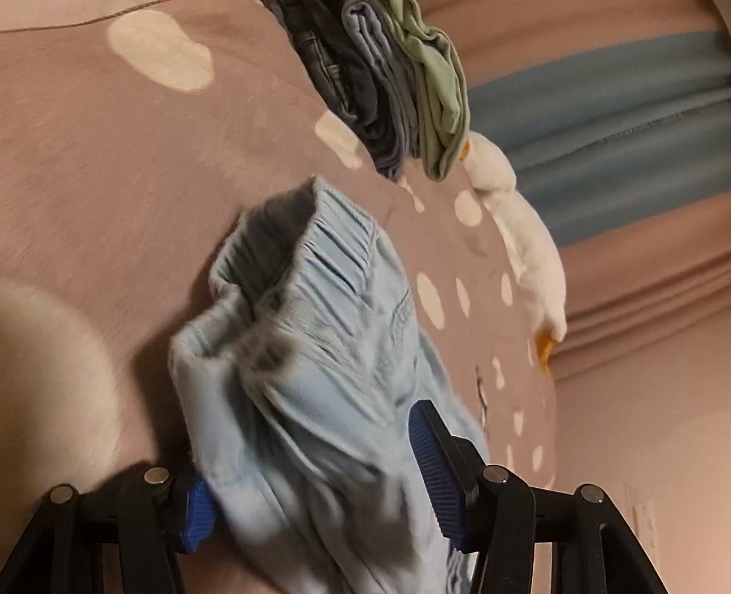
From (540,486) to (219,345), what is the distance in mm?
1060

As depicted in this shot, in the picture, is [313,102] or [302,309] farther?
[313,102]

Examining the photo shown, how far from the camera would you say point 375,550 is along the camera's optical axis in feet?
0.289

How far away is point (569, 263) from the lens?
140.4 cm

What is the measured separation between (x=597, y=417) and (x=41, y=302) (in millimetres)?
1912

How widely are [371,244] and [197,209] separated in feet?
0.231

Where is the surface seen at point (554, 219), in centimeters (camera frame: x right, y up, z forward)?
(81.0, 33.7, 130.5)

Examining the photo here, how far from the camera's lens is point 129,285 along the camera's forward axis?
0.088m

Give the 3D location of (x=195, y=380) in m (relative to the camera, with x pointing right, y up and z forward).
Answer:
(-0.043, -0.021, 0.080)

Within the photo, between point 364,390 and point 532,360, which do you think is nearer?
point 364,390

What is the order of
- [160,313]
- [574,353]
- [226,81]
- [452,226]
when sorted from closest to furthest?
[160,313]
[226,81]
[452,226]
[574,353]

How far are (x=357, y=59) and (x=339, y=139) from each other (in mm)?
88

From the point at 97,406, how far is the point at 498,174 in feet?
2.920

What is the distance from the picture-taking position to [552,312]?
881 millimetres

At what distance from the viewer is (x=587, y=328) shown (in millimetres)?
1508

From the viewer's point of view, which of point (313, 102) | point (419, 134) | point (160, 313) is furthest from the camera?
point (419, 134)

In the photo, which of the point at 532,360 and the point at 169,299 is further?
the point at 532,360

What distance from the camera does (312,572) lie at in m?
0.086

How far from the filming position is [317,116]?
261mm

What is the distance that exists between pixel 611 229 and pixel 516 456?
3.926 feet

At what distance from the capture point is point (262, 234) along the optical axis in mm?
134

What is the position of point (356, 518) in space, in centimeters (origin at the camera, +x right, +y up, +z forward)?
(-0.1, -6.7, 9.1)

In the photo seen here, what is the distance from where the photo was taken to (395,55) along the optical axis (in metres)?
0.273
